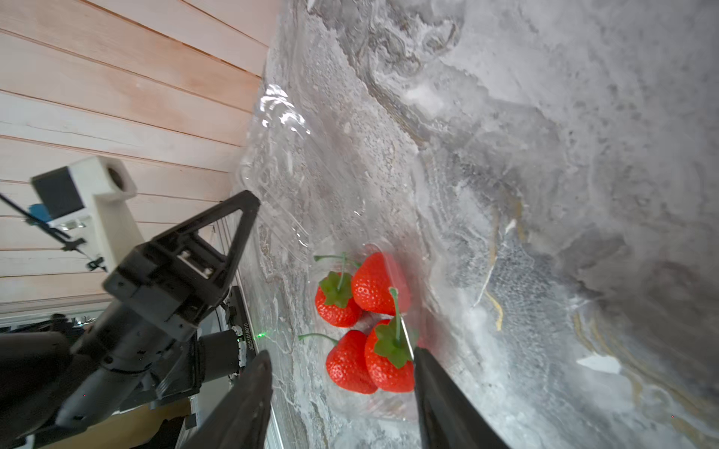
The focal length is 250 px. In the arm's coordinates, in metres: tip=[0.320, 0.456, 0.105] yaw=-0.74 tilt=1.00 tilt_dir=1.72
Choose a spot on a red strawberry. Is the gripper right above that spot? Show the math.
Red strawberry: at (373, 283)
Going straight down, the gripper lands at: (459, 322)
Offset right in the image ≈ -0.044 m
Offset up in the image ≈ 0.019 m
Image right, in the arm's axes = (cos(yaw), sin(yaw)) = (cos(-0.74), sin(-0.74)) = (0.738, -0.674)
Image up, in the arm's axes = (-sin(yaw), cos(yaw)) = (0.674, 0.738)
Move = offset right × image right + offset up × image up = -0.044 × (0.738, -0.674) + 0.019 × (0.674, 0.738) = (-0.020, 0.044) m
New position = tip + move = (0.320, 0.456) + (-0.020, 0.044) = (0.300, 0.500) m
Length of the move = √((-0.020)² + 0.044²) = 0.048 m
Lined up (within 0.02 m)? 0.048 ≥ 0.02, so no
